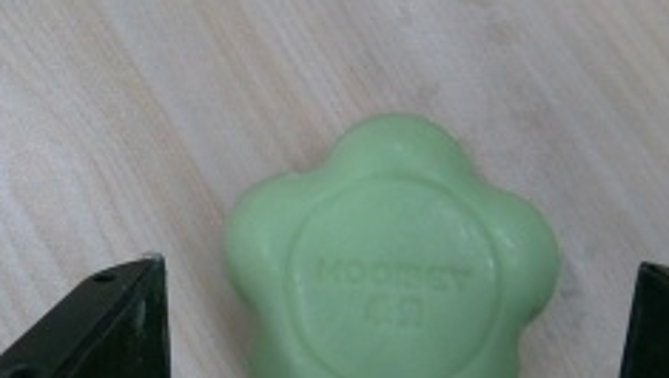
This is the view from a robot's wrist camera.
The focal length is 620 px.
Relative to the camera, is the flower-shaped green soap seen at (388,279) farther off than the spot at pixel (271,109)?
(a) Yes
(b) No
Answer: b
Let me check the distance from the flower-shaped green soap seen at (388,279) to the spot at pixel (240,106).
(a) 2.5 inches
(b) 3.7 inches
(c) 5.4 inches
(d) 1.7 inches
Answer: a
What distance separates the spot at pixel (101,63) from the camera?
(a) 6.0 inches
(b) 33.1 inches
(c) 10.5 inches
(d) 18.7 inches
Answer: a
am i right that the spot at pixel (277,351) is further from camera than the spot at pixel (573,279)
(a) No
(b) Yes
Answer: a
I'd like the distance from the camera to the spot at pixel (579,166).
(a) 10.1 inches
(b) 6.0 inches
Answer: b
